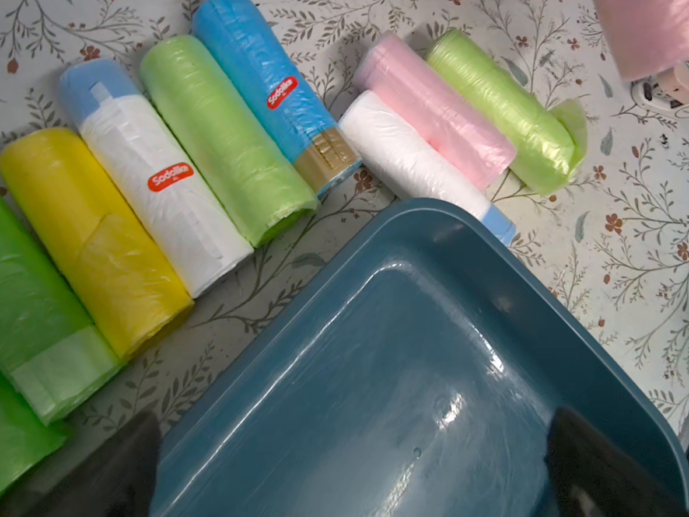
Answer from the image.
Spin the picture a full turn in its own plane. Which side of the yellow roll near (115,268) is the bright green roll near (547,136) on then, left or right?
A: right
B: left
A
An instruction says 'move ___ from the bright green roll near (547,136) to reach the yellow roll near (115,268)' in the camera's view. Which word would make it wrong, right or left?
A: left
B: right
B
